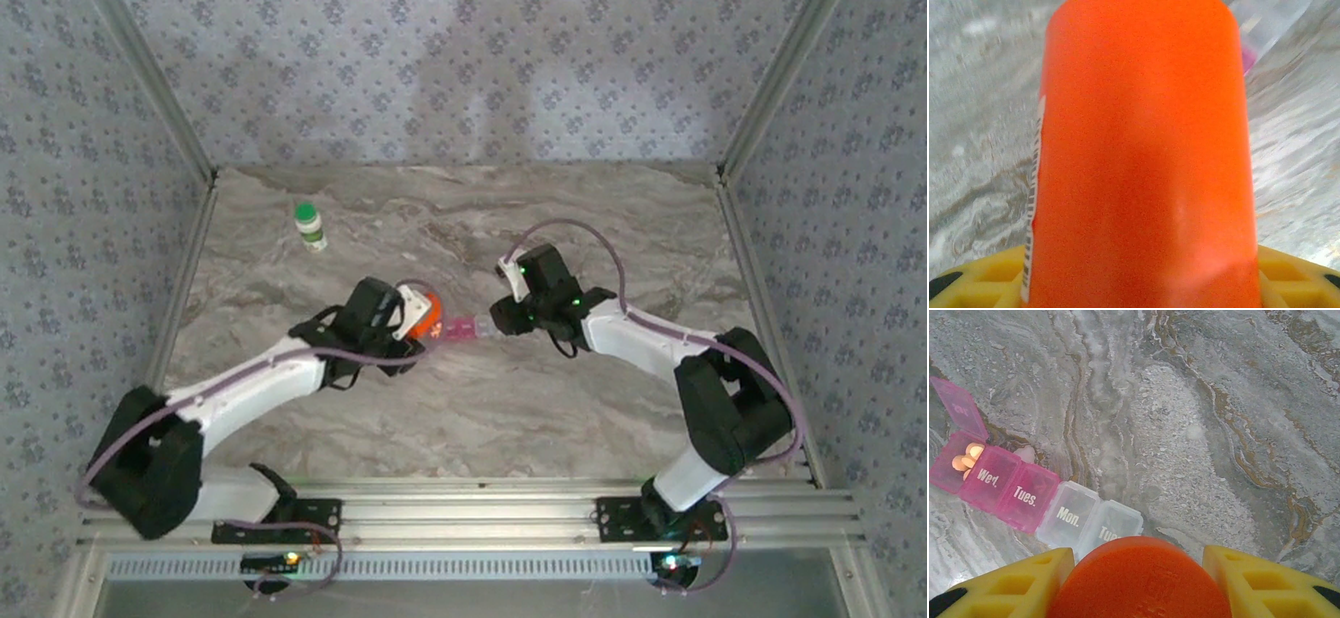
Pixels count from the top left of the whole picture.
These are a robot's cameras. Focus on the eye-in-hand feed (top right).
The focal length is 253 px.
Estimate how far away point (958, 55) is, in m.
0.223
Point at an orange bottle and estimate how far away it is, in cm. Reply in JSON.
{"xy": [1141, 160], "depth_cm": 5.3}
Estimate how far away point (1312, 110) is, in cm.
17.4
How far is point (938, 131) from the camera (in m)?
0.212
